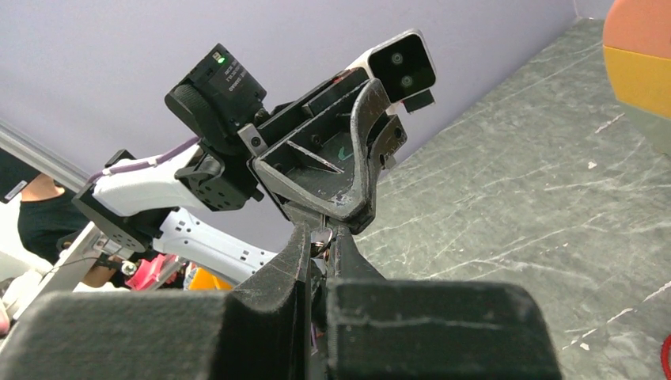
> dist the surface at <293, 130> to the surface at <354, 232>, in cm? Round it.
The distance from the surface at <293, 130> to the surface at <354, 232> is 10 centimeters.
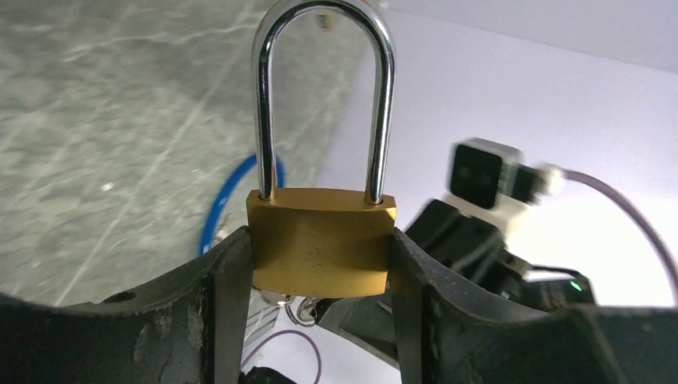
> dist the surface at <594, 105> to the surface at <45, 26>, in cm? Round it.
The distance from the surface at <594, 105> to the surface at <45, 26> is 83 centimeters.
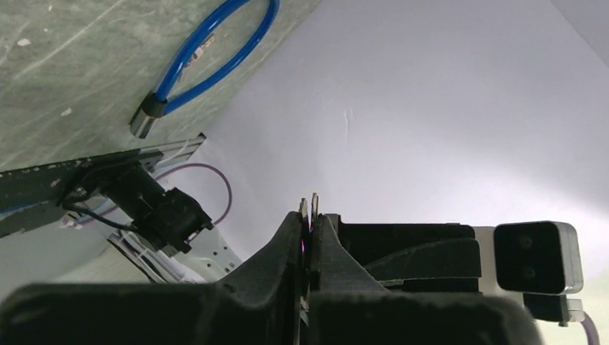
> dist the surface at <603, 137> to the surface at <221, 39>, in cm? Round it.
The distance from the surface at <603, 137> to the surface at <221, 39> is 80 centimeters.
